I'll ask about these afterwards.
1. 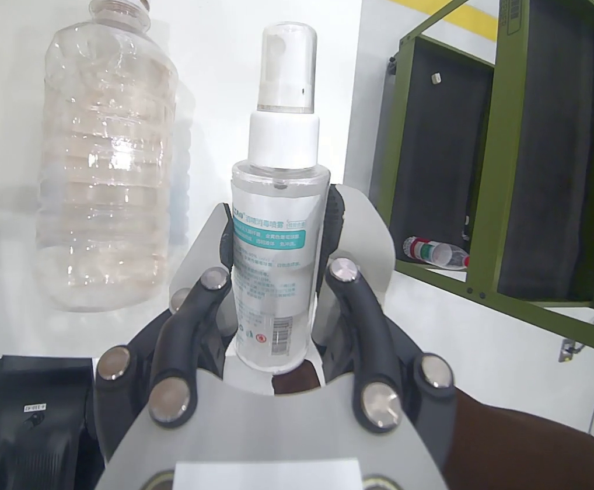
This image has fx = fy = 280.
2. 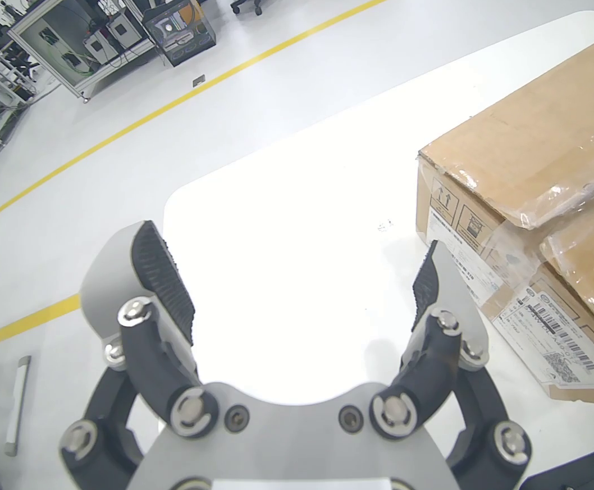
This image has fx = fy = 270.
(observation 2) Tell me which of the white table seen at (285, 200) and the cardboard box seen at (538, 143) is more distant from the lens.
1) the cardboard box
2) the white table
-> 2) the white table
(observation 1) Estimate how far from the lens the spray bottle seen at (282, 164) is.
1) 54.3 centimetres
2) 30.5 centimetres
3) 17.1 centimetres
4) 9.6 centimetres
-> 4) 9.6 centimetres
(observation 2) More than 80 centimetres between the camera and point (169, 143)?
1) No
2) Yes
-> 2) Yes
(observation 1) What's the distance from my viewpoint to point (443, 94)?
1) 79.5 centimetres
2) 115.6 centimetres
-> 1) 79.5 centimetres
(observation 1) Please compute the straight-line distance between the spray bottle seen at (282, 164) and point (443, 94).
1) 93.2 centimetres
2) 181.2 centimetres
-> 1) 93.2 centimetres
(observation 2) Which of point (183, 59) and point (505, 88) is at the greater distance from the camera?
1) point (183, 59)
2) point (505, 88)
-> 1) point (183, 59)
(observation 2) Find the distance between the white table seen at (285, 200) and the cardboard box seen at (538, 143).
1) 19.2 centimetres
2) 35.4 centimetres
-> 2) 35.4 centimetres
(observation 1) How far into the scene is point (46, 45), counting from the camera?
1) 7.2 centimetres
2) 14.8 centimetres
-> 2) 14.8 centimetres
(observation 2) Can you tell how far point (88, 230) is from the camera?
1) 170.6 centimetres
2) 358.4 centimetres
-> 1) 170.6 centimetres
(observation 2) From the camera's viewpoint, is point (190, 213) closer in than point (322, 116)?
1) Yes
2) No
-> 1) Yes
